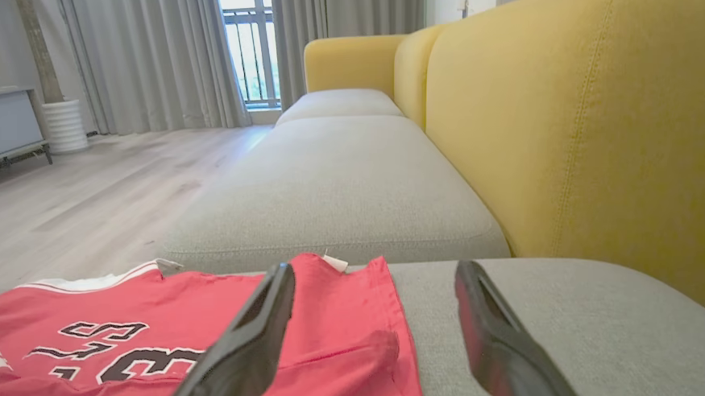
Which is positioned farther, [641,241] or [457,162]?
[457,162]

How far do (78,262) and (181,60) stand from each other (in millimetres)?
2715

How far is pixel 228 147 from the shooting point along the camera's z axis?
2.88 m

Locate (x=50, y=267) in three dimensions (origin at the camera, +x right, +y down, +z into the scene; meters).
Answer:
(-0.977, 0.226, 1.286)

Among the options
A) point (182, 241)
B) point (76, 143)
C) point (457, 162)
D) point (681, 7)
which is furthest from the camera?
point (76, 143)

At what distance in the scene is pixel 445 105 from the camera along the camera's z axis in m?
1.18

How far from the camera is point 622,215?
50.2 centimetres

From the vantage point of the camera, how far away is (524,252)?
1.939ft

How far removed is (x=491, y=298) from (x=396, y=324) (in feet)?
0.73

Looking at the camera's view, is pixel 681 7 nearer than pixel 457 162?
Yes

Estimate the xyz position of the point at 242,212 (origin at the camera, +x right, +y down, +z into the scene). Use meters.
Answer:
(-0.176, 0.025, 0.643)

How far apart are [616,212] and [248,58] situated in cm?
366.0

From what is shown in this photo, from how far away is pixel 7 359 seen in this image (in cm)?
29.0

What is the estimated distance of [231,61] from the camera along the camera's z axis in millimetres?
3561

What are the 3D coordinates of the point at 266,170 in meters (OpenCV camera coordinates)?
(-0.178, -0.056, 0.843)

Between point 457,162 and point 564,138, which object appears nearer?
point 564,138

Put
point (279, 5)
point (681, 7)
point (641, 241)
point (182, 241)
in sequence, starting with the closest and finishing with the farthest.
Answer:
point (681, 7)
point (641, 241)
point (182, 241)
point (279, 5)

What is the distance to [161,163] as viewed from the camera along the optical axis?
256.1cm

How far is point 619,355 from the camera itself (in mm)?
272

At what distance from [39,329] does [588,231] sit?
0.62 m

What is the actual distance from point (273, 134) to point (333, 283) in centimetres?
97.7

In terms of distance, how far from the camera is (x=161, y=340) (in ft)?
0.99

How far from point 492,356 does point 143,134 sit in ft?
13.42
